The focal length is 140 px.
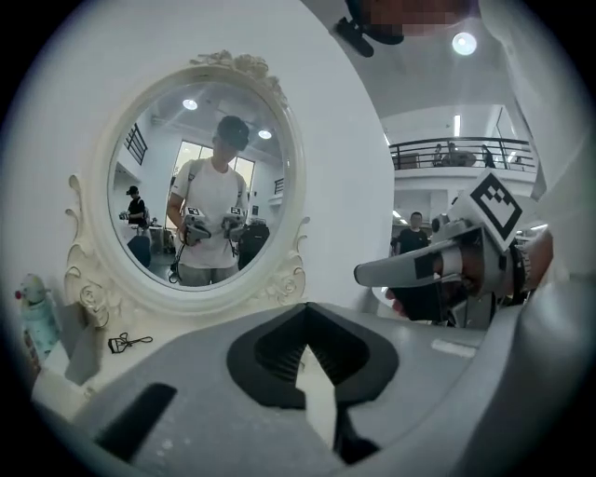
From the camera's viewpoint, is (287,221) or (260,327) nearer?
(260,327)

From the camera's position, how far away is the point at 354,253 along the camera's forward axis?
834 millimetres

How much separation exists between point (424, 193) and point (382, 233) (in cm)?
250.0

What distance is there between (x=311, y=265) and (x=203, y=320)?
1.346 ft

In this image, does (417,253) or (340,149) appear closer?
(417,253)

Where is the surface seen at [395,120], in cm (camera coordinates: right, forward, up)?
(279.8, 302.0, 348.6)

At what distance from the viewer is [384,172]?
1.185 metres

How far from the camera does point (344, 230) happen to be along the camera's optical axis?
710 mm

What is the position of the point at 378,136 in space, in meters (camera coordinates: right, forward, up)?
(0.716, 1.054, 0.939)

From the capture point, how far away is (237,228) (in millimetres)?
357

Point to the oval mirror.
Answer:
(200,182)

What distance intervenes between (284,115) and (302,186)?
0.764ft

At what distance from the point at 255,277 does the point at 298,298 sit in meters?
0.199

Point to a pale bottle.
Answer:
(37,312)

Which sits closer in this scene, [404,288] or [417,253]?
[417,253]

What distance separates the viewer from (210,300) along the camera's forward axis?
0.278 meters

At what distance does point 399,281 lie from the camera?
0.114 meters

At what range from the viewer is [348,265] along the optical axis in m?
0.796

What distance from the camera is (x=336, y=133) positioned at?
1.876 ft
